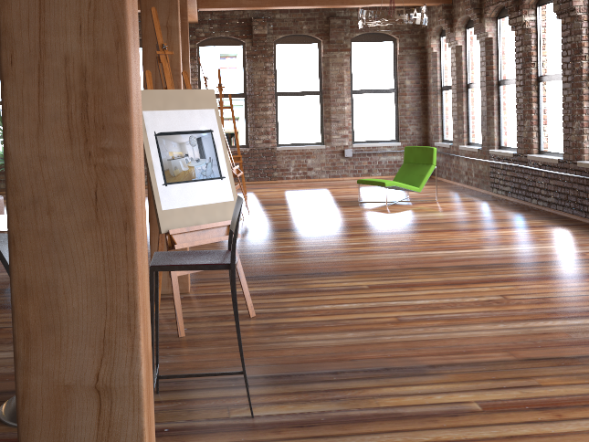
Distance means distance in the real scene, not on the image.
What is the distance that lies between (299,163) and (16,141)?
1386cm

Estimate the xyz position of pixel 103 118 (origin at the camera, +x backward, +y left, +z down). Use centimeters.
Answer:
(-182, 43, -23)

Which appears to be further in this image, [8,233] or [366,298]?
[366,298]

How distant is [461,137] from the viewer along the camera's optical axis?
1388cm

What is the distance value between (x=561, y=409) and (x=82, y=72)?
2872 mm

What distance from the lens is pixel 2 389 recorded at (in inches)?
168

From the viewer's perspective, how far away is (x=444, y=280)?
654 cm

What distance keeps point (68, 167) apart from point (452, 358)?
10.5 ft

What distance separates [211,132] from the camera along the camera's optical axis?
5578 millimetres

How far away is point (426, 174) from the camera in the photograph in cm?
1166

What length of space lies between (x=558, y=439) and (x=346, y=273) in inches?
140

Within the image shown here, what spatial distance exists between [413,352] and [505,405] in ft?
2.90

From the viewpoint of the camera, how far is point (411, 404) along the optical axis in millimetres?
3913

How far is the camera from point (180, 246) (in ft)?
16.9

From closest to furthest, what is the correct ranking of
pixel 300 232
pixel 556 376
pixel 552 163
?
pixel 556 376 → pixel 300 232 → pixel 552 163

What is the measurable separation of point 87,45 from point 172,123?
3585 millimetres

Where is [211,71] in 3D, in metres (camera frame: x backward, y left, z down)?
(-15.37, 1.60, -2.87)

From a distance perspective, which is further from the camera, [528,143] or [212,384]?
[528,143]

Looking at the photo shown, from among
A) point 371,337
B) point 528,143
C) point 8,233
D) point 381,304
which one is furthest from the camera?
point 528,143

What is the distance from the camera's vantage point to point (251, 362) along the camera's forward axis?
4.61 m

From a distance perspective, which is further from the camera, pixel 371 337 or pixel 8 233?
pixel 371 337

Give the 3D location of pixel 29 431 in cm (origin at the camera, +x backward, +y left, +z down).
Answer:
(-190, 61, 48)

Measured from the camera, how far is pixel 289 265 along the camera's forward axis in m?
7.36
